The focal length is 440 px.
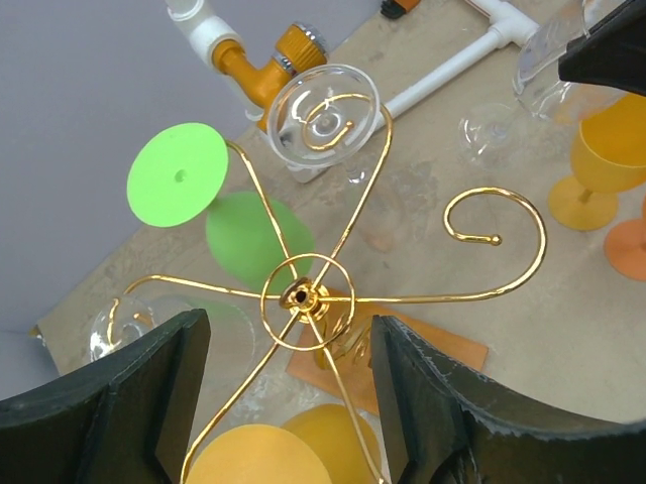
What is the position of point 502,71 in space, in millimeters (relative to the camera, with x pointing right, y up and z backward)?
(255, 243, -625)

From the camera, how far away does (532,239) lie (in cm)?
53.6

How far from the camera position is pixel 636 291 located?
489 mm

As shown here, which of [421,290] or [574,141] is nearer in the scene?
[574,141]

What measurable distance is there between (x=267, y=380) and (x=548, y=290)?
1.181 feet

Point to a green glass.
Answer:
(255, 236)

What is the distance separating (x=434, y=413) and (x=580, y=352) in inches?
19.40

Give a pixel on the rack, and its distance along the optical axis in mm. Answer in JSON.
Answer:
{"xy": [300, 297], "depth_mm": 244}

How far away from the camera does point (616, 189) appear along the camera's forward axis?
41.7cm

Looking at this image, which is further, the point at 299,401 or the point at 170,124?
the point at 170,124

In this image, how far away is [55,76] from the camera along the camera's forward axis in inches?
18.96

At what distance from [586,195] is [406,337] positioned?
19.73 inches

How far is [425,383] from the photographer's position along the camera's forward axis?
85mm

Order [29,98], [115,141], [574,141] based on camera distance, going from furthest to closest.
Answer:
[115,141] > [29,98] > [574,141]

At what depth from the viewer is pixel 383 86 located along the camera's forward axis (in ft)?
2.20

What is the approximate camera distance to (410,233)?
0.58 meters

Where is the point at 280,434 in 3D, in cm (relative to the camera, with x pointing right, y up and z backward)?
(-2.0, -8.7, -19.7)

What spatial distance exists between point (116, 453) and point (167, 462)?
0.03 m

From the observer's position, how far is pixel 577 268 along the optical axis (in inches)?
20.18
